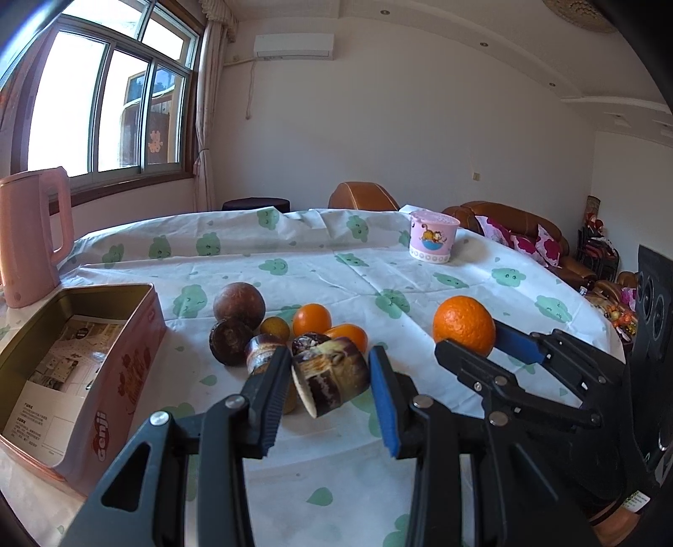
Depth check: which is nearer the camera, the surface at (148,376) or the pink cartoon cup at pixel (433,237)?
The surface at (148,376).

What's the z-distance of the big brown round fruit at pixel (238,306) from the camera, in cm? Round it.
21 cm.

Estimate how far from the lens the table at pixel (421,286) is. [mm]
355 mm.

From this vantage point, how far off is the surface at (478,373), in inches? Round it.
4 in.

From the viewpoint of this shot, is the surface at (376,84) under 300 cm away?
Yes.

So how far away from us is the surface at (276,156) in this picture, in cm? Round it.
225 cm.

